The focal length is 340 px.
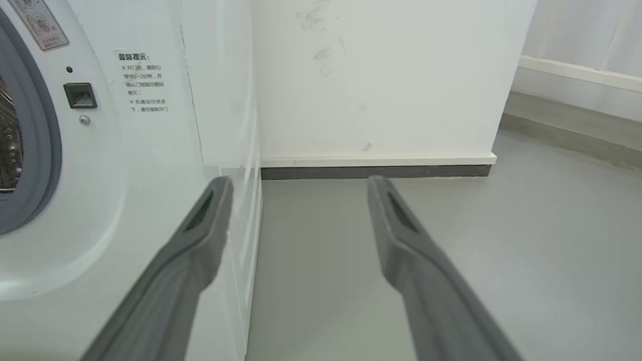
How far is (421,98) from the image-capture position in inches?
36.56

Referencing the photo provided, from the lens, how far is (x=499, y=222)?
903 millimetres

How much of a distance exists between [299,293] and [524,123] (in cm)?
112.9

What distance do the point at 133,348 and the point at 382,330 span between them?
0.645 m

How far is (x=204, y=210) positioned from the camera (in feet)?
0.316

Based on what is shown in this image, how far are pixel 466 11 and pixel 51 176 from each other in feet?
2.919

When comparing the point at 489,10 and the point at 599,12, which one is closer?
the point at 489,10

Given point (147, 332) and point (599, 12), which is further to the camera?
point (599, 12)

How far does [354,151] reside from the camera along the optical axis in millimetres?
1004

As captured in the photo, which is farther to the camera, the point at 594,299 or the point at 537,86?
the point at 537,86

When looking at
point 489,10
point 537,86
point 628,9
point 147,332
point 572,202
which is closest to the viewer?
point 147,332

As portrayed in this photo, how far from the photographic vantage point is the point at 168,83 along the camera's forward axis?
25.5 centimetres

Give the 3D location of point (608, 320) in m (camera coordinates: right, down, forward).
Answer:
(0.543, 0.265, 0.672)

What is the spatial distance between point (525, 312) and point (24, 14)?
0.855 meters

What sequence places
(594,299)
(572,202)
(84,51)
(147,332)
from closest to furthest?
(147,332), (84,51), (594,299), (572,202)

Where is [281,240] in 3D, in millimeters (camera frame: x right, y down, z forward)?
(-96, 145, 826)

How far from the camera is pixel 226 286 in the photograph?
1.327ft

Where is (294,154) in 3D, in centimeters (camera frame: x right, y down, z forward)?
(-7.8, -7.7, 100.2)

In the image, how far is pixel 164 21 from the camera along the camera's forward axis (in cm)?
23.1

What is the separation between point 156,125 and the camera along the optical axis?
27.4 cm

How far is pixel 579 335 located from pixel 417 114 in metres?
0.594

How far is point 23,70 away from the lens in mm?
256
